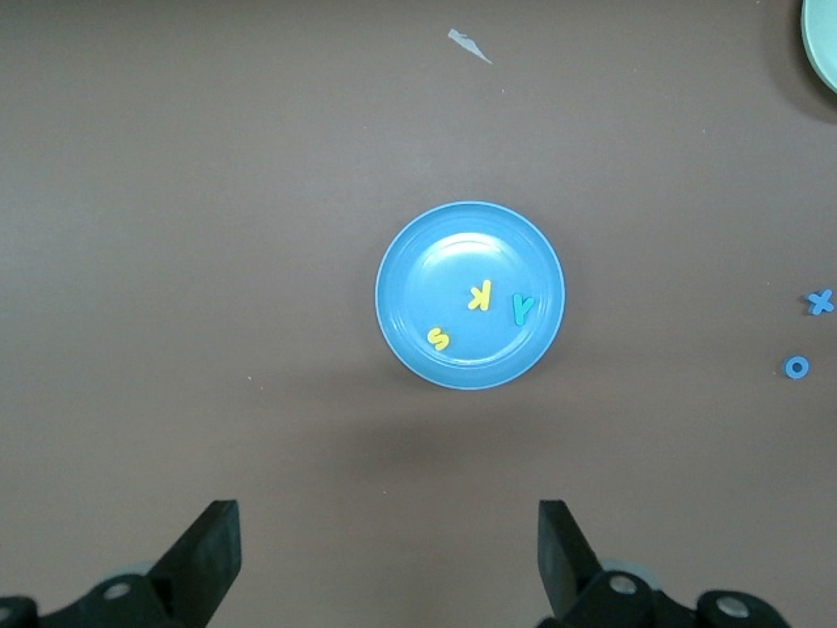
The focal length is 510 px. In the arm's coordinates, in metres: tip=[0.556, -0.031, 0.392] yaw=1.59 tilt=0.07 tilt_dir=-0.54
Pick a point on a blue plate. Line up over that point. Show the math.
Blue plate: pixel (432, 262)
Going straight down, the gripper lands at: (427, 322)
Offset right in the picture ≈ 0.006 m
Offset up in the picture ≈ 0.065 m
Picture right, in the arm's axes = (cos(yaw), sin(yaw)) = (cos(1.59), sin(1.59)) = (-0.019, 1.000)
Picture up, in the arm's axes = (-sin(yaw), cos(yaw)) = (-1.000, -0.019)
Move = offset right × picture right + offset up × picture up = 0.006 × (-0.019, 1.000) + 0.065 × (-1.000, -0.019) = (-0.065, 0.005) m
Goal = tip + move = (0.556, -0.031) + (-0.065, 0.005) = (0.491, -0.026) m
Distance to move = √((-0.065)² + 0.005²) = 0.065 m
Already lined up (within 0.02 m)? 0.065 ≥ 0.02, so no
